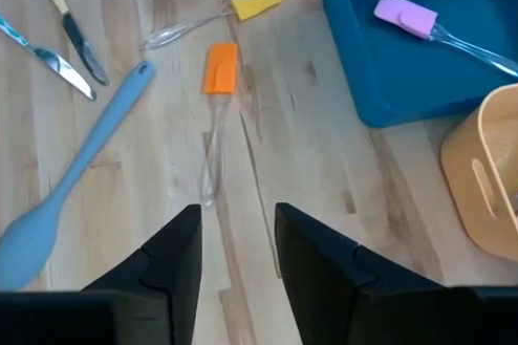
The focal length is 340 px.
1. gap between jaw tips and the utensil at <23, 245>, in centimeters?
30.6
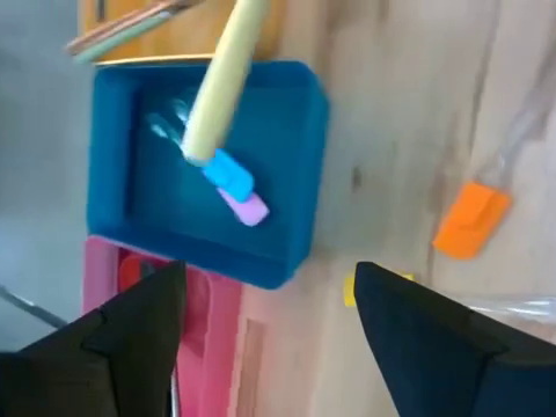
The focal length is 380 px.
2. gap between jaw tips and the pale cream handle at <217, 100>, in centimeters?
10.6
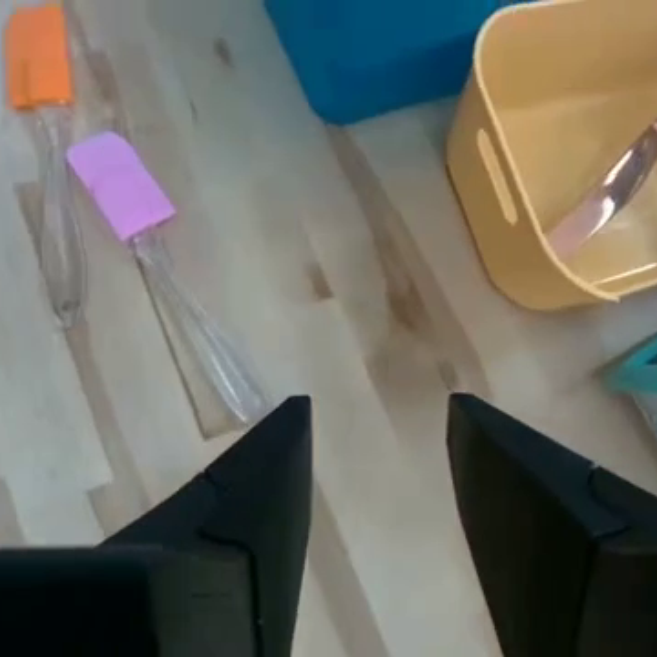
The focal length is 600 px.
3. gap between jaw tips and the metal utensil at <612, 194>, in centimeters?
26.2
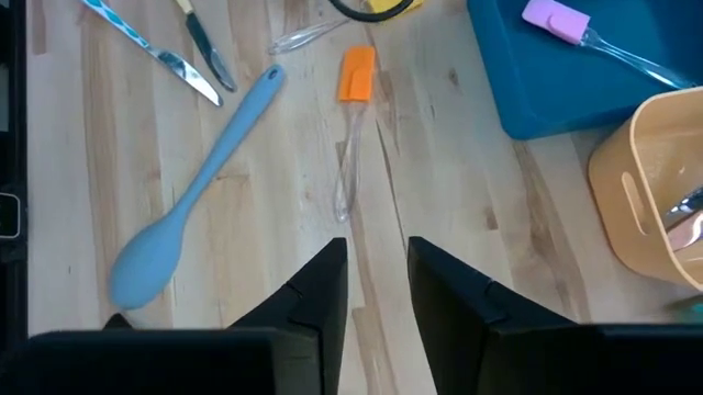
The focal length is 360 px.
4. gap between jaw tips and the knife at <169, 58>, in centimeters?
37.0
